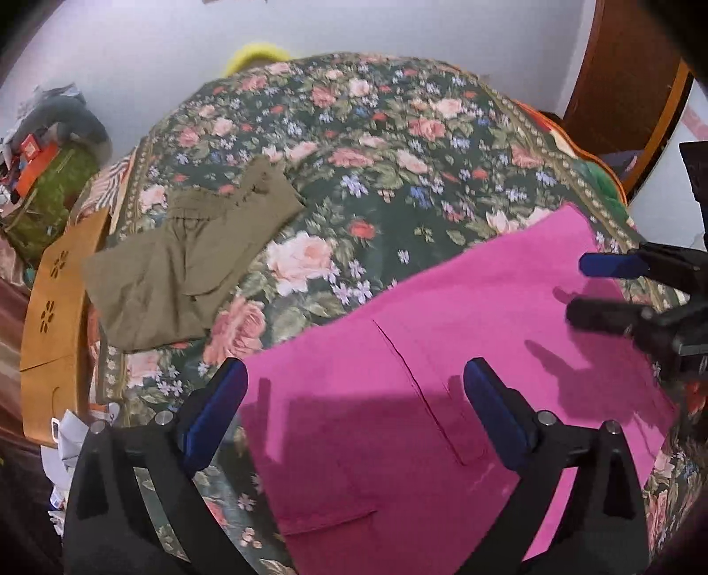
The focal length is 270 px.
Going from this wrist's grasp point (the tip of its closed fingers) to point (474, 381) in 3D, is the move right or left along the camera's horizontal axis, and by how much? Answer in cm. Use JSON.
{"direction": "right", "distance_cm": 4.9}

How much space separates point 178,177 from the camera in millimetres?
348

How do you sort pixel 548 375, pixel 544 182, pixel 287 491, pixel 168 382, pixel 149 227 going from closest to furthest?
pixel 287 491
pixel 548 375
pixel 168 382
pixel 544 182
pixel 149 227

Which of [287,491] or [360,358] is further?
[360,358]

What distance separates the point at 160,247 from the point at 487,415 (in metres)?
0.374

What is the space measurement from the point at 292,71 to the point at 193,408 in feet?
2.032

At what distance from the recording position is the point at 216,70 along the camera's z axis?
0.815 metres

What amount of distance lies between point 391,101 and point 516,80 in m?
1.657

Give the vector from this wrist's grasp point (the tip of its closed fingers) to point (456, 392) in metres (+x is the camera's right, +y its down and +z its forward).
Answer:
(0.057, 0.026, 0.006)

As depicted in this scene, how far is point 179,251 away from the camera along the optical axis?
0.291 m

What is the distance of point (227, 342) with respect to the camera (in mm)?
175

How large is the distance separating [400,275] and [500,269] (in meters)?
0.086

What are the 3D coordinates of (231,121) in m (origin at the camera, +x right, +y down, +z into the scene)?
(-0.226, -0.298, 0.393)

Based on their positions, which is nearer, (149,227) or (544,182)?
(544,182)

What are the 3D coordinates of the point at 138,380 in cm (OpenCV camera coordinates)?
(-23.3, 10.3, 21.0)

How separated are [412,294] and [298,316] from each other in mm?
80

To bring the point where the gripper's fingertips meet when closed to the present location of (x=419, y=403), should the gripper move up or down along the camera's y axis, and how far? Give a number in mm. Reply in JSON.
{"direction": "down", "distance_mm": 30}

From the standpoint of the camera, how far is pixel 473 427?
0.123 m

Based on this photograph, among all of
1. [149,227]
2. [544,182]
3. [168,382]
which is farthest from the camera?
[149,227]

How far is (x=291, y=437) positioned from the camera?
0.121 m

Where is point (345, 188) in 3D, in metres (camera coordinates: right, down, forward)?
(-0.008, -0.088, 0.236)

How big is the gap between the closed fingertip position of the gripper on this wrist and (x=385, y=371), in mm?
28

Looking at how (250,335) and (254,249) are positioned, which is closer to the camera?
(250,335)

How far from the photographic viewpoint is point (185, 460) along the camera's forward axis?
0.052 metres

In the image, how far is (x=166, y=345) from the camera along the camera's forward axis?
0.246m

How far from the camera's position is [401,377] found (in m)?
0.145
